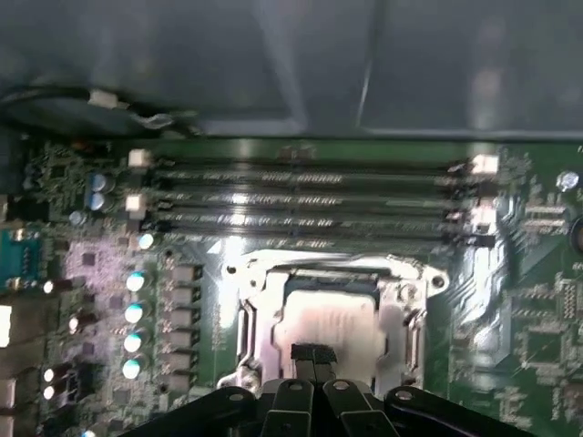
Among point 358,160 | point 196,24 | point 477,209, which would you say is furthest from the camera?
point 358,160

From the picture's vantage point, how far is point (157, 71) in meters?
0.113

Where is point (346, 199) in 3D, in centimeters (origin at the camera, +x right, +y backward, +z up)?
(2.5, -16.6, 1.1)

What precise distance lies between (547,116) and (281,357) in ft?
0.474

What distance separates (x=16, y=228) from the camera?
18.5 cm

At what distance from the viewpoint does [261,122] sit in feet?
0.537

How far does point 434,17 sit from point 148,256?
0.518ft

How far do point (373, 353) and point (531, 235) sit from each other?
0.087 m

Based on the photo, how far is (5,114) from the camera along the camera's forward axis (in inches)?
5.28

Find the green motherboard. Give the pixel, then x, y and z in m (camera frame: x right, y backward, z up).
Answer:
(536, 301), at (0.108, -0.157, -0.035)

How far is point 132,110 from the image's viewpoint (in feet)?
0.490

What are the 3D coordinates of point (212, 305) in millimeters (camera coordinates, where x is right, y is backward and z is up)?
(-38, -174, -40)

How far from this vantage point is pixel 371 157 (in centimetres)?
16.6

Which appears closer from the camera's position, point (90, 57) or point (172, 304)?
point (90, 57)

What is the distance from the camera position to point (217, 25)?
0.085 meters

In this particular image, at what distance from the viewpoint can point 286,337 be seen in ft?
0.533

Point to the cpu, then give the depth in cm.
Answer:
(332, 317), 15.9 cm

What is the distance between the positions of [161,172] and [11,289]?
0.099 meters

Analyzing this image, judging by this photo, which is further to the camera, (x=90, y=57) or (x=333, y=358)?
(x=333, y=358)
